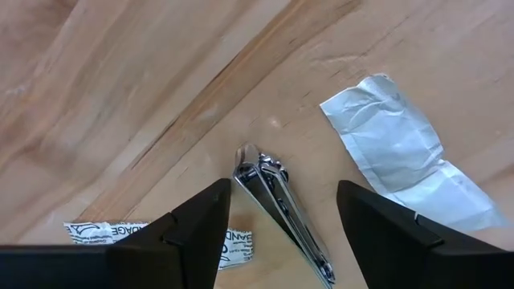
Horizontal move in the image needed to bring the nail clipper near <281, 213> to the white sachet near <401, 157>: right.
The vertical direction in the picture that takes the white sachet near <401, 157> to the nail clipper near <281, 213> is down.
